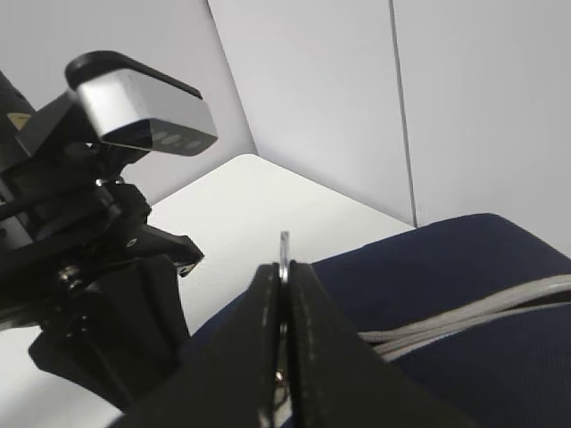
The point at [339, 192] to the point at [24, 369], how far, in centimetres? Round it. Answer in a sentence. A straight line from the point at [339, 192] to the point at [24, 369] would be 48 centimetres long.
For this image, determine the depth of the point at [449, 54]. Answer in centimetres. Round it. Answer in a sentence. From the lens, the point at [449, 54] is about 39 centimetres away.
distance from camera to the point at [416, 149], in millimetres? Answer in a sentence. The distance between the lens and the point at [416, 149] is 491 millimetres.
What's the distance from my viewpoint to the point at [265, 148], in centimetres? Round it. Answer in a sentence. From the lens, the point at [265, 148] is about 85 centimetres away.
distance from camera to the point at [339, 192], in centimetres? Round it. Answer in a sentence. Seen from the camera, the point at [339, 192] lies at a depth of 69 centimetres.
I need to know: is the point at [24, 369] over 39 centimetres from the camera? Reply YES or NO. YES
